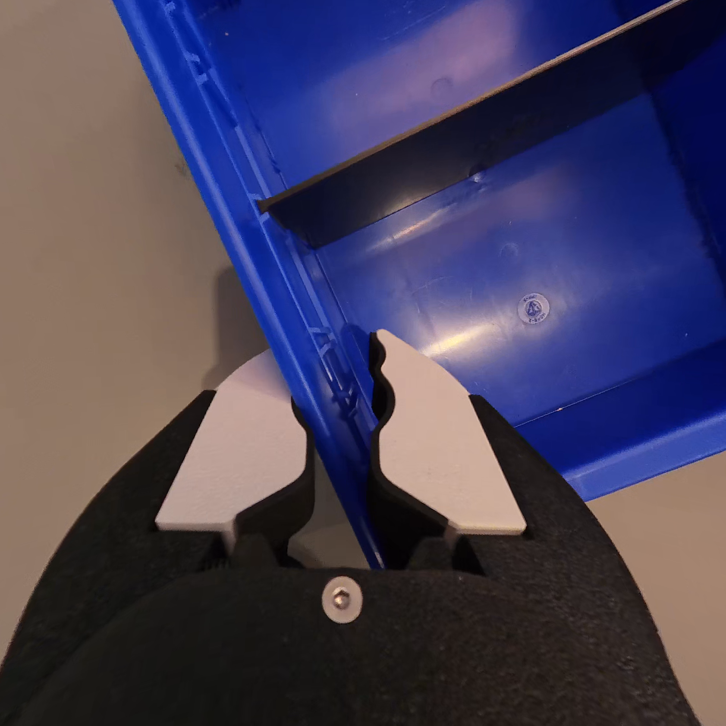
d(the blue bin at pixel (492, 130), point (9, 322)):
26.6 cm
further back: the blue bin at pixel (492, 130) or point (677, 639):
Point (677, 639)
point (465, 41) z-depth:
16.7 cm
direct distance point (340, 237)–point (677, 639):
28.4 cm
